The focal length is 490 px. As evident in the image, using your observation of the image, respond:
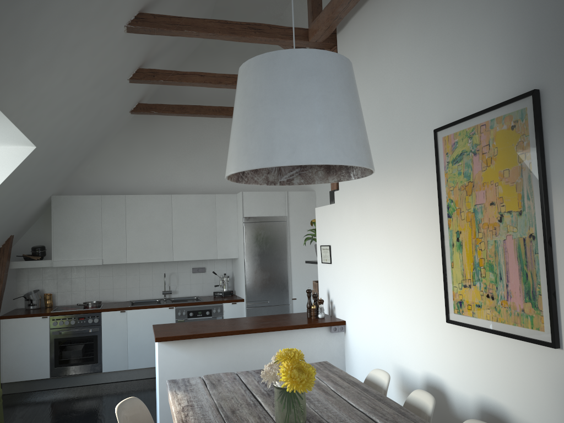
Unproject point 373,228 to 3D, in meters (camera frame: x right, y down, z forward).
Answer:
(0.73, 0.14, 3.89)

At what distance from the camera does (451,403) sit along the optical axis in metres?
2.95

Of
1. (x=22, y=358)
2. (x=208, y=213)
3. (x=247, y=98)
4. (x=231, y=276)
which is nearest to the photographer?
(x=247, y=98)

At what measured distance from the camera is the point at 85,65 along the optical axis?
156 inches

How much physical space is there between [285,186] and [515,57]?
5330 mm

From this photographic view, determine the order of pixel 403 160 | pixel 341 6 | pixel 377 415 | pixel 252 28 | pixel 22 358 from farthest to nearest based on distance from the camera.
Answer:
pixel 22 358 → pixel 252 28 → pixel 341 6 → pixel 403 160 → pixel 377 415

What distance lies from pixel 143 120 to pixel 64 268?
7.67ft

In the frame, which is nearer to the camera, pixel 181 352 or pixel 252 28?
pixel 181 352

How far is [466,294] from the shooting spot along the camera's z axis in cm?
276

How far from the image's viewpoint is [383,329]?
12.4 ft

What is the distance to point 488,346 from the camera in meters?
2.63

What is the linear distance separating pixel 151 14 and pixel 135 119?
10.2 ft

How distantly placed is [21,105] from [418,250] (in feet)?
9.64

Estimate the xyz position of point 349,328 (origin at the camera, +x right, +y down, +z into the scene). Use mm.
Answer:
(604, 1047, 4371)

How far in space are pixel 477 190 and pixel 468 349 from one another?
3.01 feet

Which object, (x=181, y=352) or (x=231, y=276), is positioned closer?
(x=181, y=352)

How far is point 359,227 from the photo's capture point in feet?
13.6

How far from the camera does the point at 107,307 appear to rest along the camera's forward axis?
6173 millimetres

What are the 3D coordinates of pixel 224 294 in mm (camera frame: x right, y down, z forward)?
(-813, 1179, 6900)

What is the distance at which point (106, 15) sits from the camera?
11.7 ft

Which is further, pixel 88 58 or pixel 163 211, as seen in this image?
pixel 163 211

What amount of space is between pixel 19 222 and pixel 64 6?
3688 mm

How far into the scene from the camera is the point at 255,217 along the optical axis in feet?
21.8
